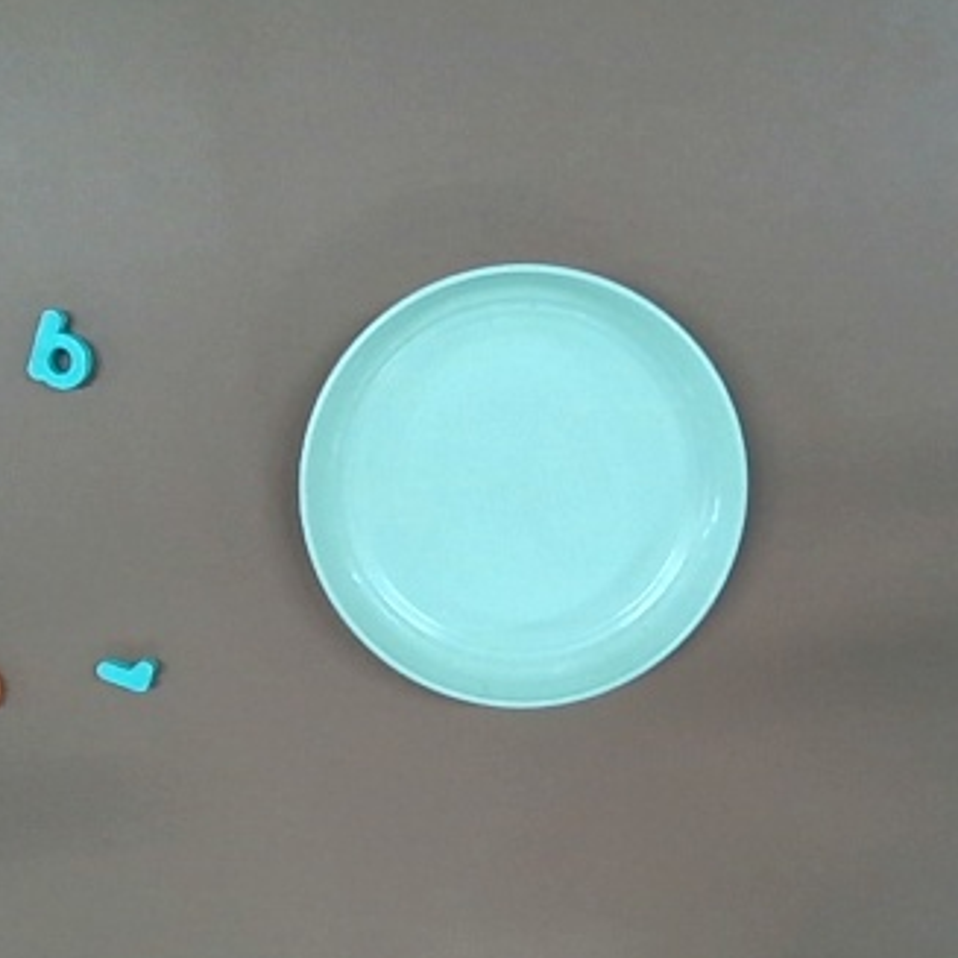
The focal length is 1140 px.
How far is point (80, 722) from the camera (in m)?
0.560
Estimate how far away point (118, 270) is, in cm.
49.5
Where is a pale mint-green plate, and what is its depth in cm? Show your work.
Location: (522, 487)
Opposite edges: (300, 486), (745, 486)
Span in pixels = 745 - 300 = 445 px
Physical span: about 19.8 cm
Depth = focal length * physical span / span in pixels = 1140 * 19.8 / 445 = 50.7 cm
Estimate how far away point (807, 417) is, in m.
0.517
